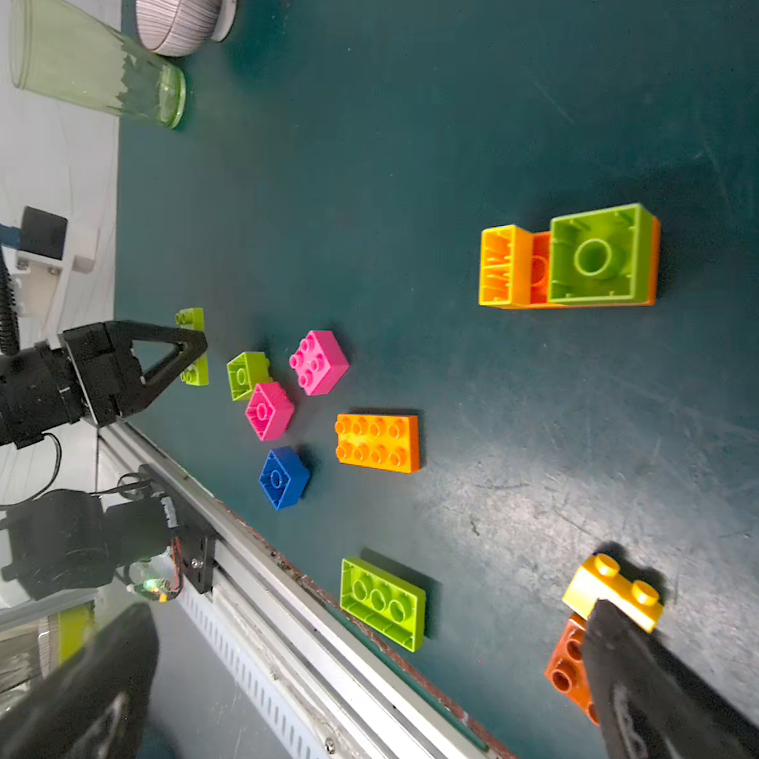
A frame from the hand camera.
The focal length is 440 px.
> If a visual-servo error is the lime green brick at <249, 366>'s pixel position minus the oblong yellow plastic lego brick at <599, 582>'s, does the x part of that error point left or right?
left
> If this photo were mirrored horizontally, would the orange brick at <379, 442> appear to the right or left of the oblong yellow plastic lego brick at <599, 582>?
right
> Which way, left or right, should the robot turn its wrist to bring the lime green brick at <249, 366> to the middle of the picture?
left
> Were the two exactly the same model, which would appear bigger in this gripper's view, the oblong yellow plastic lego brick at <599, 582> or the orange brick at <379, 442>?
the oblong yellow plastic lego brick
